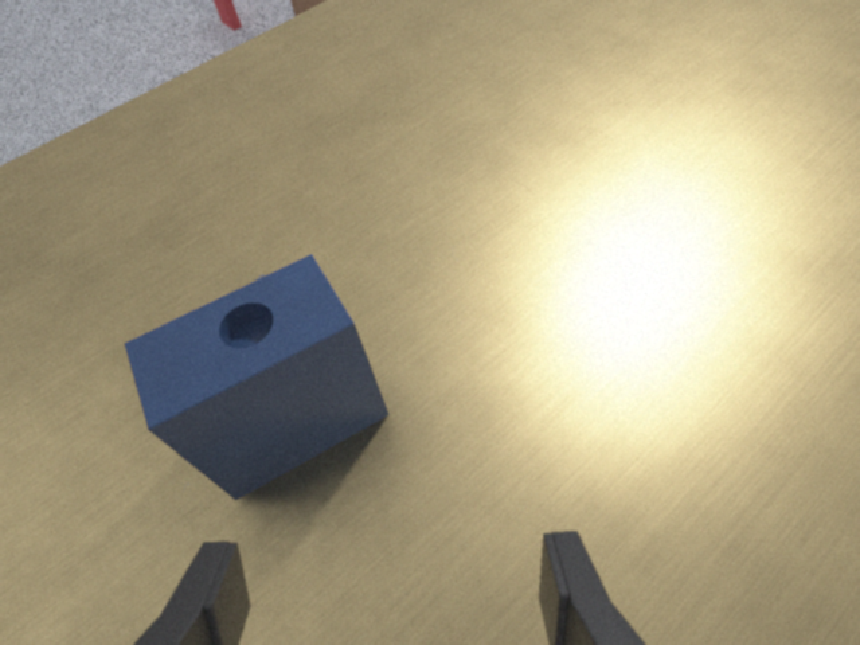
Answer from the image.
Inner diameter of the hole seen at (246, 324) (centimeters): 2.1
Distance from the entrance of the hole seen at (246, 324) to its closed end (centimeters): 1.1
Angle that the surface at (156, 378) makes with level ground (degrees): 0
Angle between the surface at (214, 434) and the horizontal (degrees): 90
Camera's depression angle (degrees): 55
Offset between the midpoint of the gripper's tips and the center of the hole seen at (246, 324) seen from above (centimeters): 11.4
